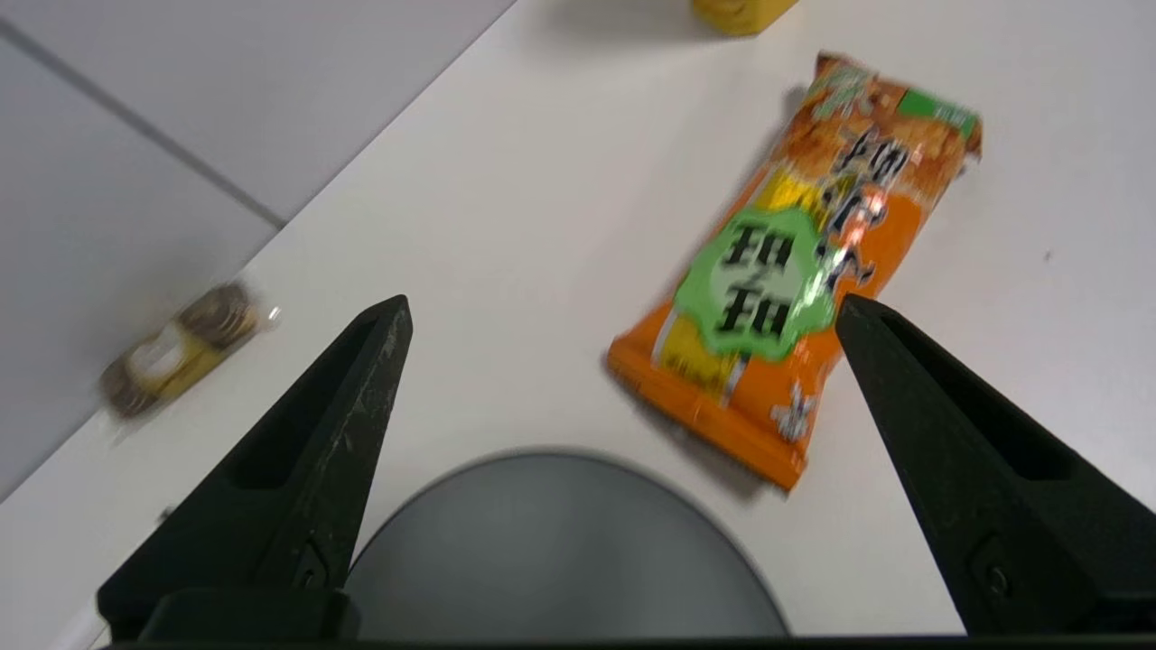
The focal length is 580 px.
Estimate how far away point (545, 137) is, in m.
0.392
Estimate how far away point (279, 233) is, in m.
0.427
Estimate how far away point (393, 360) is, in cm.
10.9
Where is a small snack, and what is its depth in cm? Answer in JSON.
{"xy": [728, 357], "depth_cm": 26.0}
